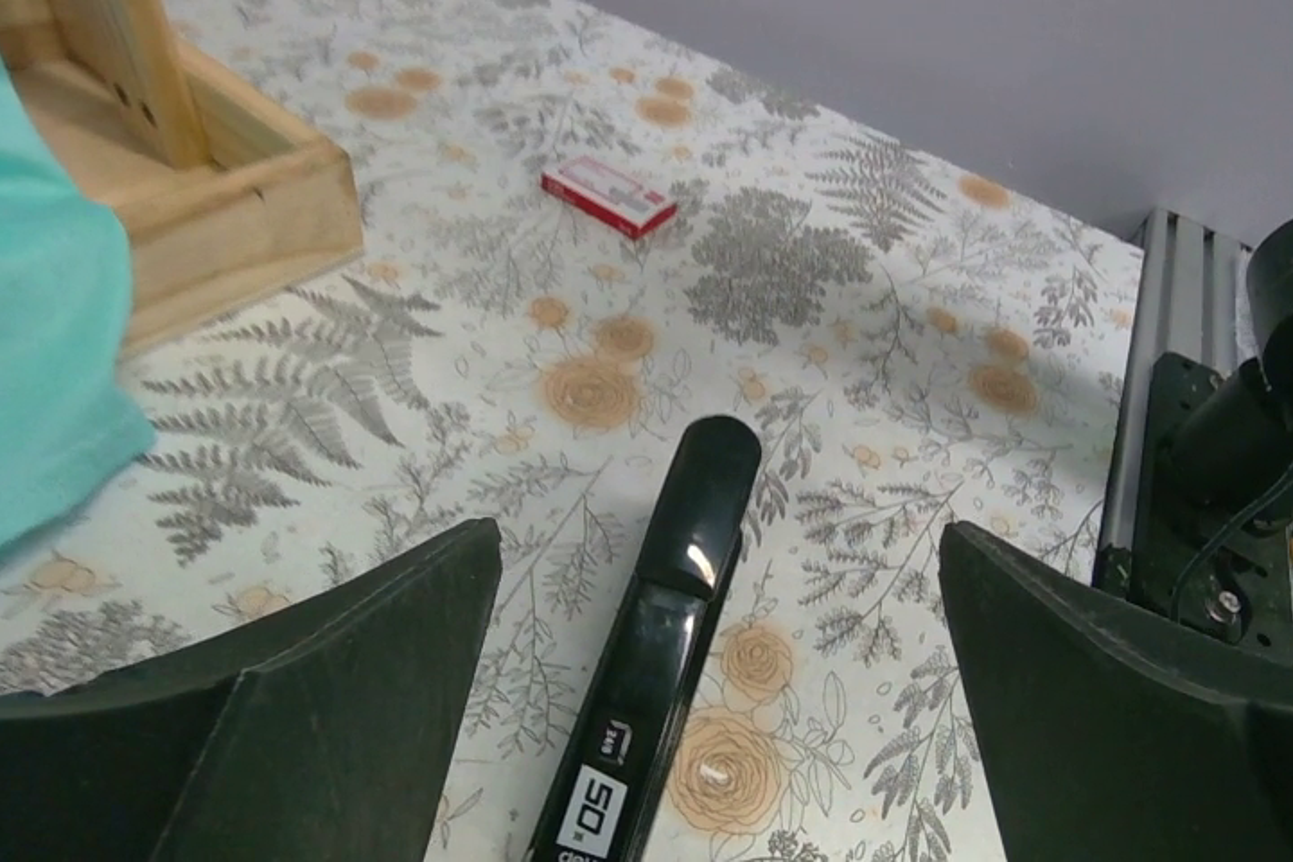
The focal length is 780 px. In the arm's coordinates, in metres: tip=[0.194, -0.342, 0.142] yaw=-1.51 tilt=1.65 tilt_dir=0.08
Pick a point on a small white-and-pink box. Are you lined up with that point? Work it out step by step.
Small white-and-pink box: at (609, 194)
Spot straight below the gripper: (652, 729)
Error right in the image ≈ -0.046 m
Error up in the image ≈ 0.312 m
Image right, in the arm's axes = (cos(yaw), sin(yaw)) = (cos(-1.51), sin(-1.51)) = (0.061, -0.998)
Image up, in the arm's axes = (-sin(yaw), cos(yaw)) = (0.998, 0.061)
Move = error right × image right + error up × image up = -0.046 × (0.061, -0.998) + 0.312 × (0.998, 0.061) = (0.309, 0.065) m
Goal = tip + move = (0.194, -0.342) + (0.309, 0.065) = (0.503, -0.277) m
Distance to move = √(0.309² + 0.065²) = 0.316 m
Lined up (within 0.02 m)? 0.316 ≥ 0.02, so no
